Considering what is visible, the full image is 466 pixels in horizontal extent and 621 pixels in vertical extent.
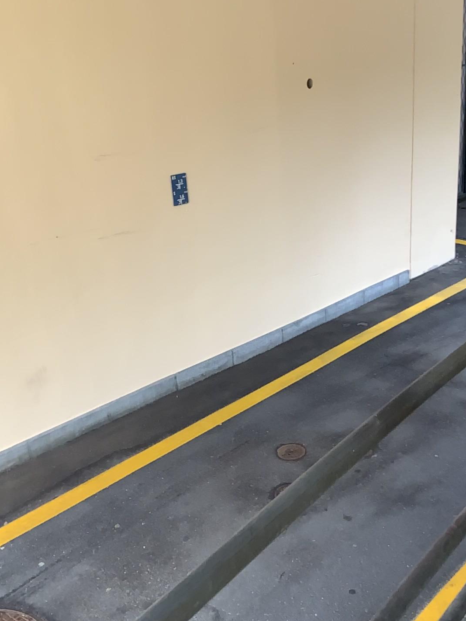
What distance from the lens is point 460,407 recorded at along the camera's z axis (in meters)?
4.88

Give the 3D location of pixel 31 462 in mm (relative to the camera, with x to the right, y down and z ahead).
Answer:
(-1353, 1023, 4710)

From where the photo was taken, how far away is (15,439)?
470 centimetres

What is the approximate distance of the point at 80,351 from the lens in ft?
16.0

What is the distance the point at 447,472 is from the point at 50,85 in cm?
337

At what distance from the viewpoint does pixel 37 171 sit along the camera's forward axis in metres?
4.40

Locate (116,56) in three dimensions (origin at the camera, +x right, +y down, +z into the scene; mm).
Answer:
(-764, -1668, 4615)

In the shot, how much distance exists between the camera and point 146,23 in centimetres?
471

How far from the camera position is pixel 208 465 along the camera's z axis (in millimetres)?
4540

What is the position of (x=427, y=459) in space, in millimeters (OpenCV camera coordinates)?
(1207, 923, 4285)

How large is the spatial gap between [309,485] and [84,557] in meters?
3.08

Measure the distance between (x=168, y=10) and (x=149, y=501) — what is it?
10.7 ft

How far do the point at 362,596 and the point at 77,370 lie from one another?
100.0 inches

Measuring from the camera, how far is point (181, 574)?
3.48 m

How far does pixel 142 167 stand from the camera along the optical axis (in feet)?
16.1

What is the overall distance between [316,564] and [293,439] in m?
1.20

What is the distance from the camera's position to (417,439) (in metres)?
4.53
